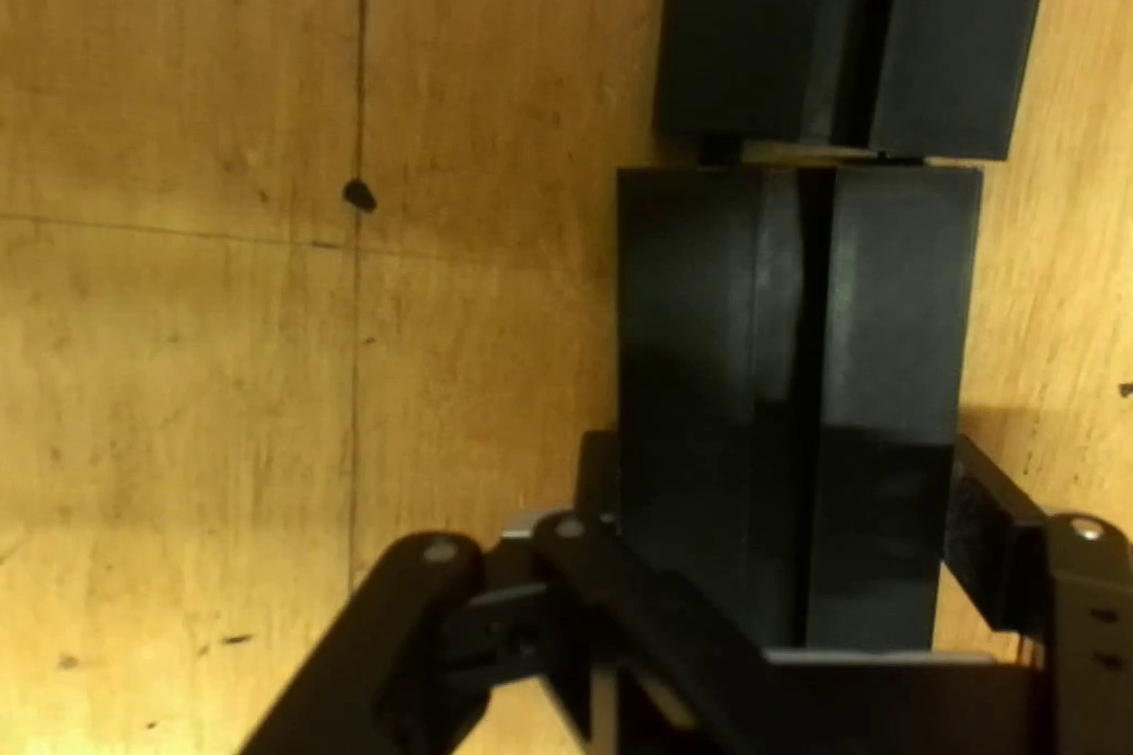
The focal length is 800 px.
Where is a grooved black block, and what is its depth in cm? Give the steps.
Pixel: (817, 56)
Endpoints: (660, 52), (1025, 63)
Size in pixels = √((1025 - 660)² + (63 - 52)²) = 365 px
True size ≈ 6.0 cm
Distance from the camera = focal length · true size / size in pixels = 800 · 6.0 / 365 = 13.2 cm
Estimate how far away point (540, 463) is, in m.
0.171
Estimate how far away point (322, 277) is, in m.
0.158
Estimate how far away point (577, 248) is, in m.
0.159
